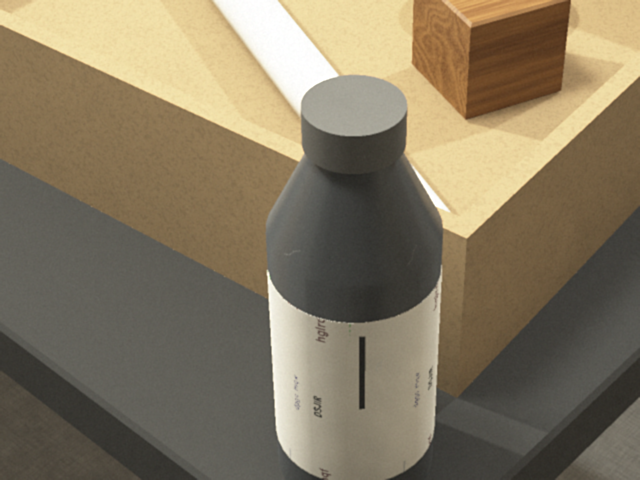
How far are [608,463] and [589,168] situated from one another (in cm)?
104.7

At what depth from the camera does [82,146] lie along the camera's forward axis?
0.58 meters

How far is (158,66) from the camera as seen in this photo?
26.61 inches

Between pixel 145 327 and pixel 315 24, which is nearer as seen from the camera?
pixel 145 327

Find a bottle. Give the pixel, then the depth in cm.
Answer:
(354,292), 41.0 cm

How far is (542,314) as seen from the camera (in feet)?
1.79

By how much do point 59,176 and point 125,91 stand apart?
3.10 inches

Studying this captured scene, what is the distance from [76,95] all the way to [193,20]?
0.510 ft

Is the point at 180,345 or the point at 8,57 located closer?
the point at 180,345

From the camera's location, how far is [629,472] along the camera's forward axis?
1.51m

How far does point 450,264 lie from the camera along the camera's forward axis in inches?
18.78

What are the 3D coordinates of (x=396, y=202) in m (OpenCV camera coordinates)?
(0.022, -0.011, 0.407)

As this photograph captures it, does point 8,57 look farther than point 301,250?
Yes

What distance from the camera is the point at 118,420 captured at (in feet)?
1.68

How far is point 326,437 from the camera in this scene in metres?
0.45

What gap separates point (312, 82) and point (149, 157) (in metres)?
0.10

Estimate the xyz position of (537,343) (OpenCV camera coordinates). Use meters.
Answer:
(0.081, 0.039, 0.534)

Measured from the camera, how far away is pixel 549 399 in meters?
0.51
